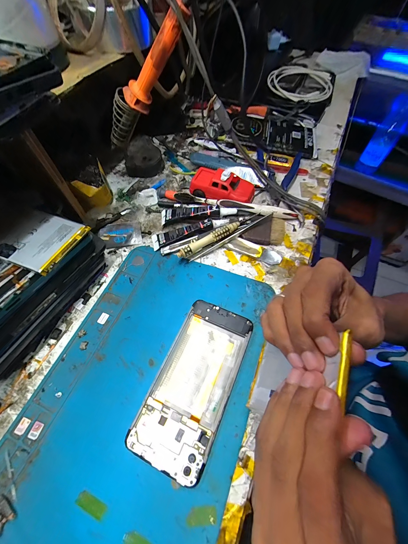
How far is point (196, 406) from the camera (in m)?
0.212
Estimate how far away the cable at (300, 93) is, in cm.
49.8
